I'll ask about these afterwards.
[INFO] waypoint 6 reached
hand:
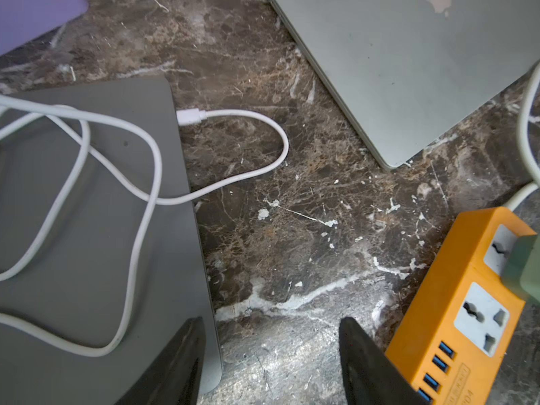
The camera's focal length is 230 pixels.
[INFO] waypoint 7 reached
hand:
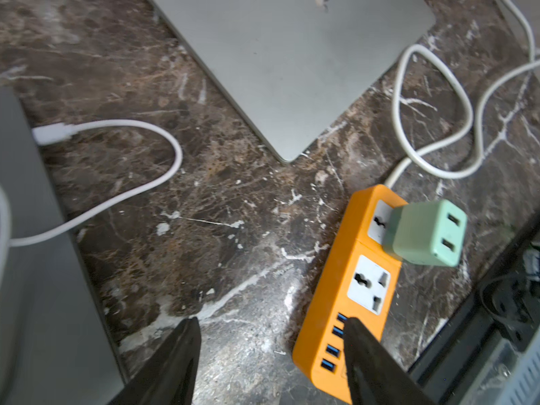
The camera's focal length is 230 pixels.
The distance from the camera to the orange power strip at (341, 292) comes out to 17.3 cm.
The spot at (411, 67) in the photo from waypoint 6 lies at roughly 20.7 cm from the camera.
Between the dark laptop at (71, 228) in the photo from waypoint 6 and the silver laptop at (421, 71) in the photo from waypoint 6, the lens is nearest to the dark laptop.
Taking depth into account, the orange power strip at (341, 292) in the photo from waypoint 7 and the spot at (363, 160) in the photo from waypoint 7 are 13.2 cm apart.
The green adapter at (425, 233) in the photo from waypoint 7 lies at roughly 15.9 cm from the camera.
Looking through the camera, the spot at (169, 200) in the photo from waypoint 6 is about 14.8 cm away.
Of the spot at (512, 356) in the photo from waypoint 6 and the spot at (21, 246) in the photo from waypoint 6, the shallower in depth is the spot at (21, 246) in the photo from waypoint 6.
